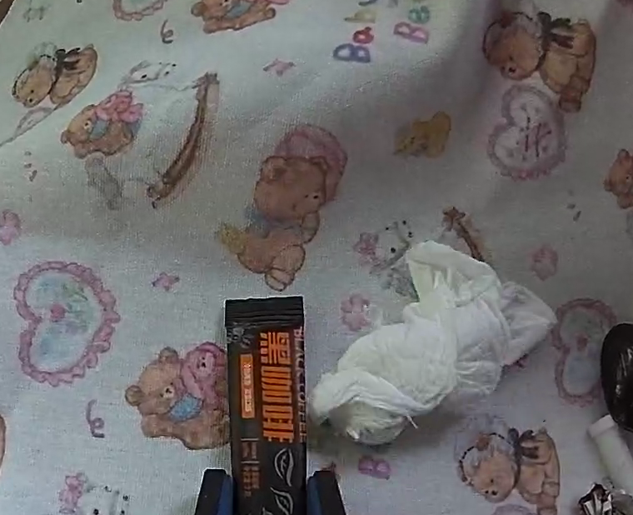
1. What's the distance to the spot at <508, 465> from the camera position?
14.0 cm.
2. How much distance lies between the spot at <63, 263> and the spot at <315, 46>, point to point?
9.6 cm.
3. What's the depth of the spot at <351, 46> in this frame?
13.2 cm.
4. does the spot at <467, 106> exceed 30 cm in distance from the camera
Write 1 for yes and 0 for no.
0
